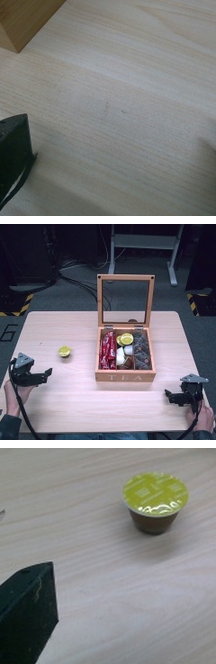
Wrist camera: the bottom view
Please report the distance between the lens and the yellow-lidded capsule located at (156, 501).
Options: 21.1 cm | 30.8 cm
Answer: 21.1 cm
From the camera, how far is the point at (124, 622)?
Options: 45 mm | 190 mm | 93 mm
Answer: 190 mm
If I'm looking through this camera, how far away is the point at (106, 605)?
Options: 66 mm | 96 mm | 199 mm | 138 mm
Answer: 199 mm
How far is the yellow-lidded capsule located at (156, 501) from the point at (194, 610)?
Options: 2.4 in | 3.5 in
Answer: 3.5 in
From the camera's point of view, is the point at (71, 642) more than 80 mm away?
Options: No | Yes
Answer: Yes
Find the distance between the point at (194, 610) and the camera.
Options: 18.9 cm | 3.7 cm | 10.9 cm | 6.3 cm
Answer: 18.9 cm
